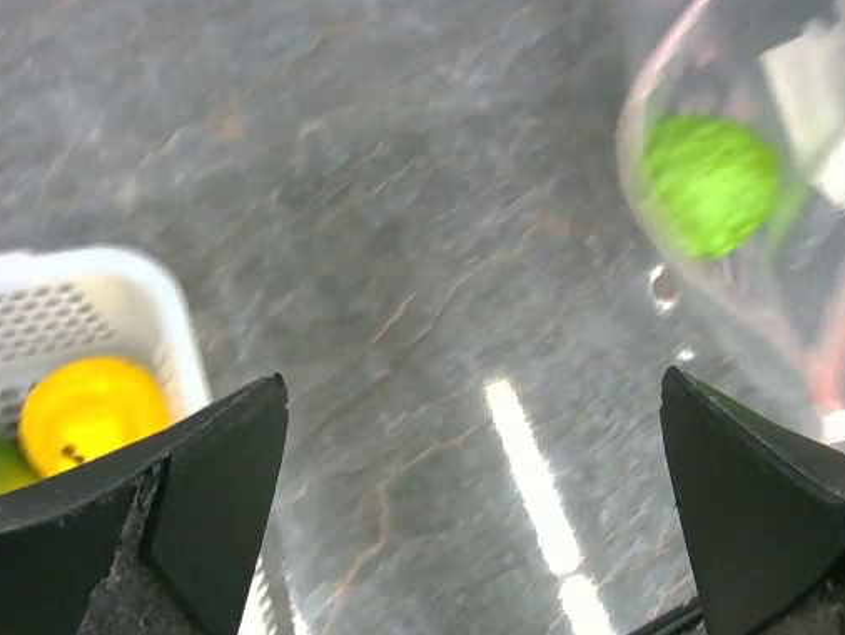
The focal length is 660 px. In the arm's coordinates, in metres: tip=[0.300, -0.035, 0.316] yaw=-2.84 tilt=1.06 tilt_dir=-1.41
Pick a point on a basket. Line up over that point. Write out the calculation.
Basket: at (19, 314)
Spot straight below the gripper: (363, 406)
Offset right in the picture ≈ -0.183 m
Offset up in the picture ≈ 0.044 m
Picture right, in the arm's axes = (cos(yaw), sin(yaw)) = (cos(-2.84), sin(-2.84)) = (-0.955, -0.297)
Picture up, in the arm's axes = (-sin(yaw), cos(yaw)) = (0.297, -0.955)
Move = offset right × picture right + offset up × picture up = -0.183 × (-0.955, -0.297) + 0.044 × (0.297, -0.955) = (0.188, 0.012) m
New position = tip + move = (0.300, -0.035) + (0.188, 0.012) = (0.488, -0.023) m
Length of the move = √(0.188² + 0.012²) = 0.188 m
Lined up to begin with (within 0.02 m)? 0.188 ≥ 0.02, so no
